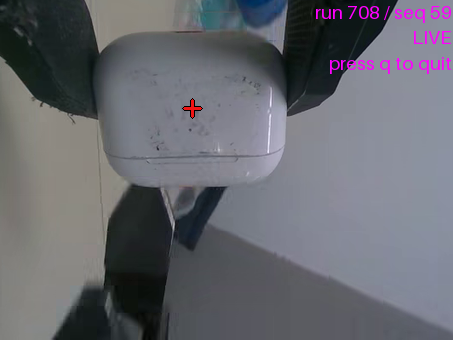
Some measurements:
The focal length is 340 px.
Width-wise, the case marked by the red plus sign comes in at 5.0 cm.
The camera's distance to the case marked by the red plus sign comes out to 8.5 cm.
